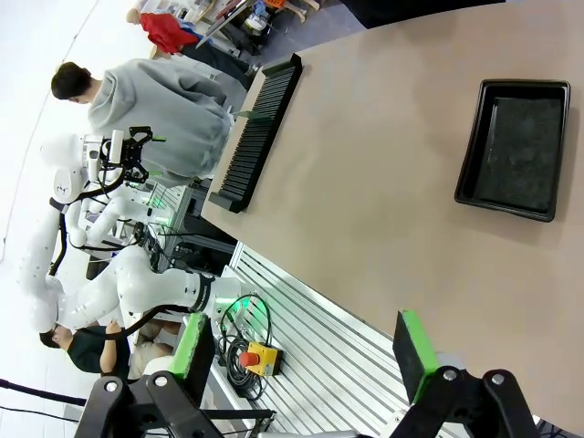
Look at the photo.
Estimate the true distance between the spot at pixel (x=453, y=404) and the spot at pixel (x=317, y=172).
0.620m
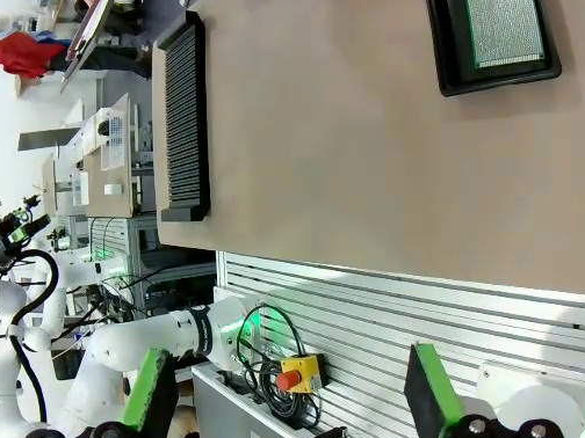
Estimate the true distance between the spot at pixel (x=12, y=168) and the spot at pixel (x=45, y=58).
1.735m
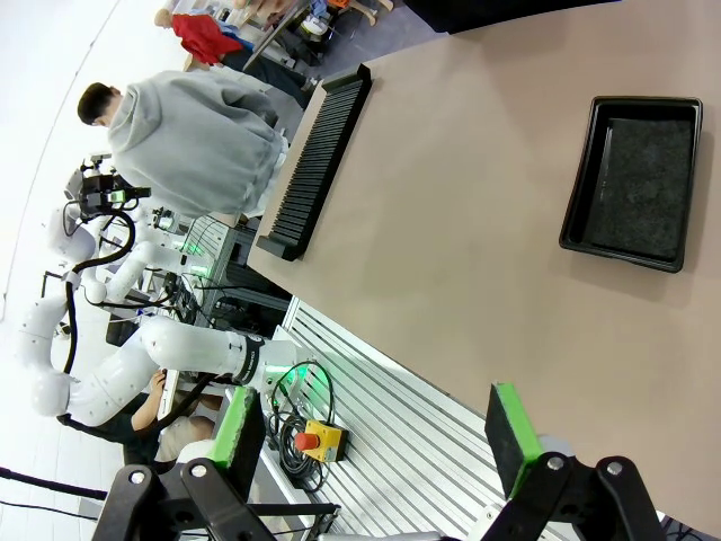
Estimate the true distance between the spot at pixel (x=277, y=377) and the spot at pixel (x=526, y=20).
0.949m
